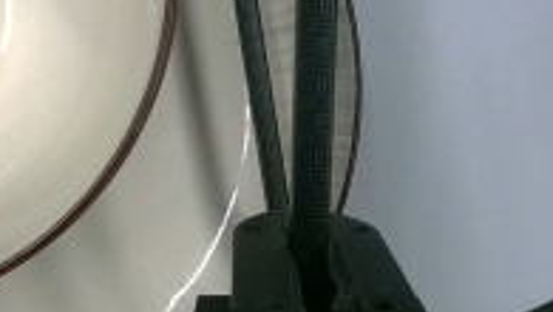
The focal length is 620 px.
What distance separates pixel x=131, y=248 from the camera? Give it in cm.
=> The camera is 16.8 cm from pixel x=131, y=248.
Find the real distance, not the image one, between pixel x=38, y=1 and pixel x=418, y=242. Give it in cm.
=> They're about 13.5 cm apart.
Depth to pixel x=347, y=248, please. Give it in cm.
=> Close to 9.3 cm.
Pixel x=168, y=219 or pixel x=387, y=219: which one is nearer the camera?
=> Pixel x=168, y=219, by the look of it.
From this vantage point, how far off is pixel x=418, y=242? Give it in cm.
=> Roughly 20.5 cm.
